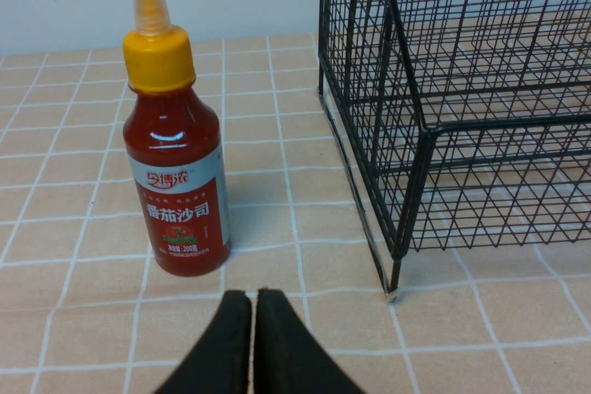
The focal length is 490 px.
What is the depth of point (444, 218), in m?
0.334
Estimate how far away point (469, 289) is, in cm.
29.2
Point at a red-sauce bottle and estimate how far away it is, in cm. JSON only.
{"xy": [178, 164], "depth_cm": 25.2}
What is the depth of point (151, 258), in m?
0.323
